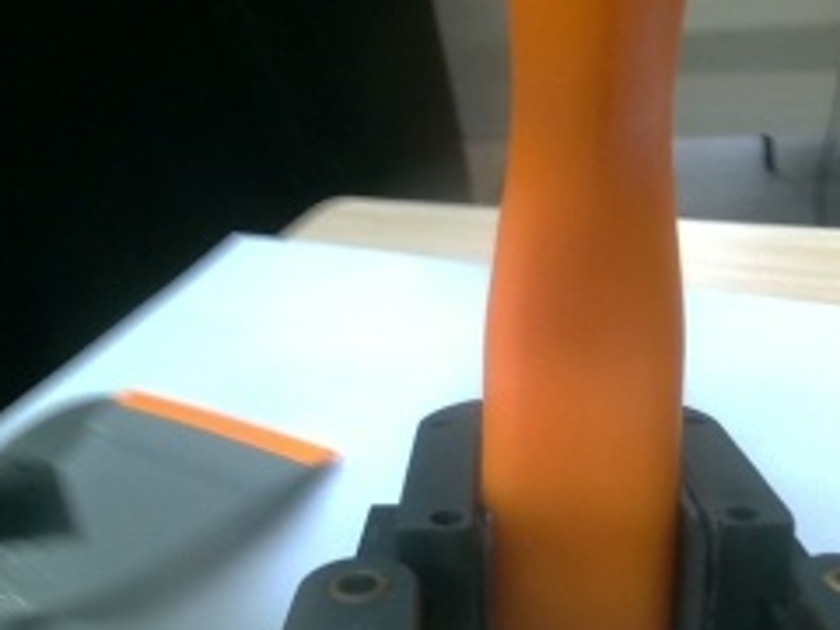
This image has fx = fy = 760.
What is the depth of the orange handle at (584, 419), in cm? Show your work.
Real span ≈ 2.1 cm
Edge pixels: (488, 419), (680, 419)
Span in pixels = 680 - 488 = 192 px
Depth = focal length * real span / span in pixels = 760 * 2.1 / 192 = 8.3 cm
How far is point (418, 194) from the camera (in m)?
1.37
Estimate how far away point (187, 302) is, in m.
0.54
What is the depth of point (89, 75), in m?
0.99
